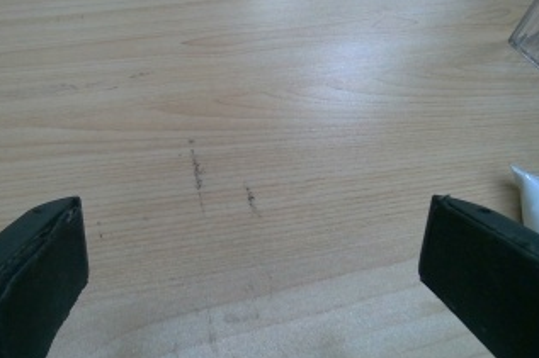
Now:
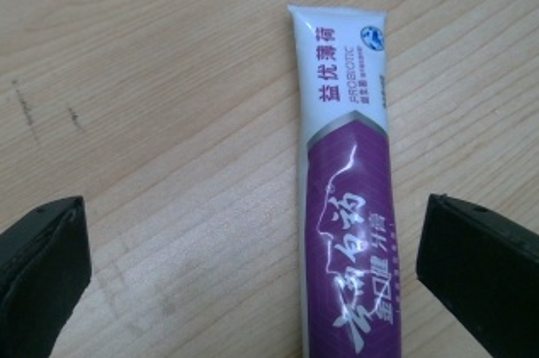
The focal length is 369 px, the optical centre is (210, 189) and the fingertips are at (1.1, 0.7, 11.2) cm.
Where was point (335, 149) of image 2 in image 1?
out of view
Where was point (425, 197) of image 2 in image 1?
out of view
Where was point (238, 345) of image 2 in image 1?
out of view
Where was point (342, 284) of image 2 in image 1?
out of view
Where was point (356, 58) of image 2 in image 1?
out of view
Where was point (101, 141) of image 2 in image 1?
[277, 234]
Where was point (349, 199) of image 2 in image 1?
out of view
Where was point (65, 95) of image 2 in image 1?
[244, 172]
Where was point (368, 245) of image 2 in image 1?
out of view
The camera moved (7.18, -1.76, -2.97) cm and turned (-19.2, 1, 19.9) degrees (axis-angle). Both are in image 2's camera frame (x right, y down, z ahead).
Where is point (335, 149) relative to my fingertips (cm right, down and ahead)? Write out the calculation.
Same point in image 1: out of view, so can't triangulate
Estimated depth ≈ 13.9 cm
Right of the camera = (x - centre x) × depth / focal length = (335 - 210) × 13.9 / 369 = 4.7 cm
Down from the camera = (y - centre y) × depth / focal length = (149 - 189) × 13.9 / 369 = -1.5 cm
From the fingertips = (right, down, depth) - fingertips = (4.7, -1.5, 13.9) - (1.1, 0.7, 11.2) = (3.6, -2.2, 2.7) cm
Between the fingers? no
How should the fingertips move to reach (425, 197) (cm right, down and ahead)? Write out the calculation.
Same point in image 1: out of view, so can't triangulate
Estimated depth ≈ 15.0 cm
Right of the camera = (x - centre x) × depth / focal length = (425 - 210) × 15.0 / 369 = 8.7 cm
Down from the camera = (y - centre y) × depth / focal length = (197 - 189) × 15.0 / 369 = 0.3 cm
From the fingertips = (right, down, depth) - fingertips = (8.7, 0.3, 15.0) - (1.1, 0.7, 11.2) = (7.6, -0.4, 3.8) cm
Between the fingers? no
